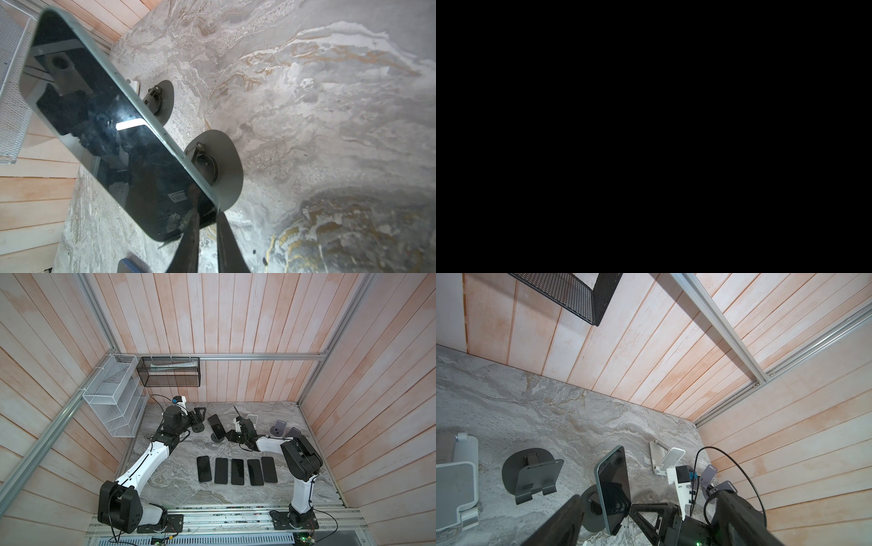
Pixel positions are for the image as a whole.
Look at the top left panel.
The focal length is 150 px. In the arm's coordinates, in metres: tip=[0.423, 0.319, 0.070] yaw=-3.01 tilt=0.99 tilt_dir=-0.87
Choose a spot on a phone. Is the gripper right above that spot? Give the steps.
Phone: pixel (106, 132)
Where the gripper would land: (209, 219)
Offset right in the image ≈ -0.038 m
Offset up in the image ≈ 0.049 m
Image right, in the arm's axes = (cos(yaw), sin(yaw)) = (cos(-3.01), sin(-3.01)) = (-0.991, -0.131)
Image up, in the arm's axes = (-sin(yaw), cos(yaw)) = (0.131, -0.991)
Move = offset right · image right + offset up · image up = -0.038 · (-0.991, -0.131) + 0.049 · (0.131, -0.991) = (0.044, -0.044) m
Goal = tip + move = (0.423, 0.319) + (0.044, -0.044) = (0.467, 0.275) m
Distance to move = √(0.044² + (-0.044)²) = 0.062 m
Lined up (within 0.02 m)? 0.062 ≥ 0.02, so no
